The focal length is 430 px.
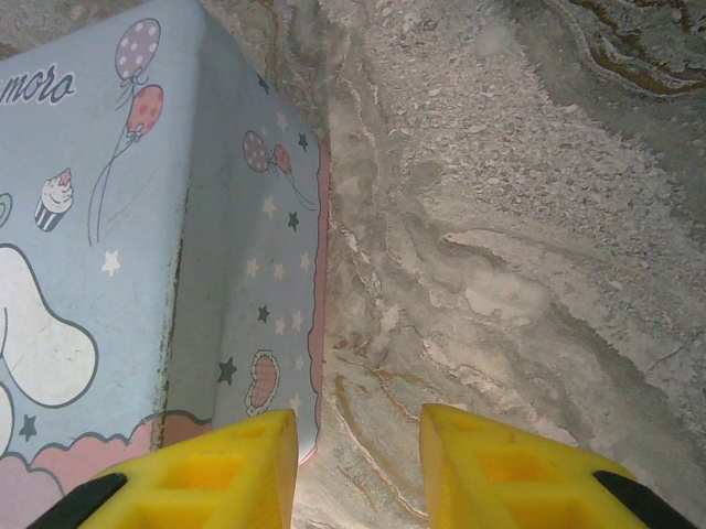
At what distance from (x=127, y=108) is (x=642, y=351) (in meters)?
0.146

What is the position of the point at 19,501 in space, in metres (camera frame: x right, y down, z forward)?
(-0.071, 0.050, 0.090)

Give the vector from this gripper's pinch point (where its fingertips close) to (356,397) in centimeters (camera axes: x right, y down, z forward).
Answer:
(0.0, 0.9, 5.2)

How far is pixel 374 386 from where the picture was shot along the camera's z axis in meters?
0.143

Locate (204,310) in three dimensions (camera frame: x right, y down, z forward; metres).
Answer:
(-0.033, 0.010, 0.095)

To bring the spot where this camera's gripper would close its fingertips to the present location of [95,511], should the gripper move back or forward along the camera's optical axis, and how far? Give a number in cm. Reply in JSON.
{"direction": "back", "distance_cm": 3.7}

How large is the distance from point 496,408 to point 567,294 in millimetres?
40

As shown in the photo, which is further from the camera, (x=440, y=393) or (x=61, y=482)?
(x=440, y=393)

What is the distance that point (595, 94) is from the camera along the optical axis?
136 millimetres

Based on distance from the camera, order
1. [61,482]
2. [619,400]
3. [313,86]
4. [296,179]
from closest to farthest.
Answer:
[61,482] < [619,400] < [296,179] < [313,86]

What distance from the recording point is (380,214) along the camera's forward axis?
0.512ft

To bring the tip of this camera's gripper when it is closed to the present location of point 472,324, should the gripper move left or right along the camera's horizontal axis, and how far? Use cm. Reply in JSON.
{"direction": "right", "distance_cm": 3.6}

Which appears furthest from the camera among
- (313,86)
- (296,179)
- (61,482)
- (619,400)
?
(313,86)

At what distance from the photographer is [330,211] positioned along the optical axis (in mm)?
165

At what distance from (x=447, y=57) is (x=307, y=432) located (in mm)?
141

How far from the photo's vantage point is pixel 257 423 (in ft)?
0.271

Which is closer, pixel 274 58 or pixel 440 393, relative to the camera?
pixel 440 393

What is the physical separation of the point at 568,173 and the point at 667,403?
0.231 ft

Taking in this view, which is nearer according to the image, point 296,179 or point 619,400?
point 619,400

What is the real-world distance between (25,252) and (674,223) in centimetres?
17.2

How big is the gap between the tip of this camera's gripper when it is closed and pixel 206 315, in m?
0.042

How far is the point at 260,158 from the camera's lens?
4.78 inches

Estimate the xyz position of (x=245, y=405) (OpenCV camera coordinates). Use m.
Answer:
(-0.027, 0.035, 0.107)

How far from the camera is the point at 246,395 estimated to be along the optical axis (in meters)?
0.107

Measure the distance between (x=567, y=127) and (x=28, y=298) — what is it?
159mm

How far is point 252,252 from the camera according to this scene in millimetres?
113

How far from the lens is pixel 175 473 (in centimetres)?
6.9
